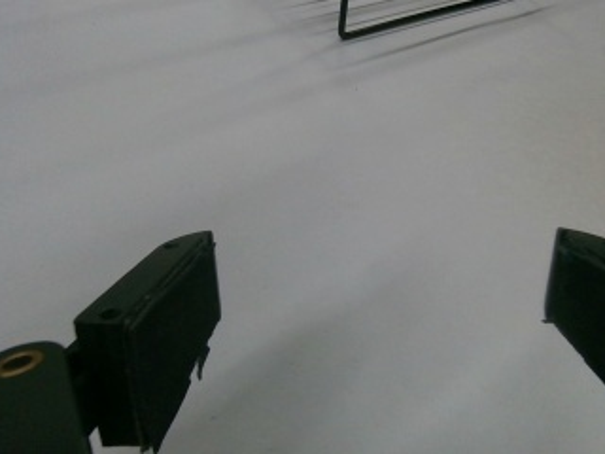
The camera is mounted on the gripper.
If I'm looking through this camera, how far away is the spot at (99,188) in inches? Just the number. 7.1
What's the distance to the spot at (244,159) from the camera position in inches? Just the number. 7.6
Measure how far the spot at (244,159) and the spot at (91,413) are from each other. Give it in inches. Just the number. 5.5
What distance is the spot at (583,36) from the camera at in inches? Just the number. 11.4
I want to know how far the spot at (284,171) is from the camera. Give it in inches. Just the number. 7.5
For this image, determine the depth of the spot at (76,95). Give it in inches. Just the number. 8.5
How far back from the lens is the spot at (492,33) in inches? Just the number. 11.1
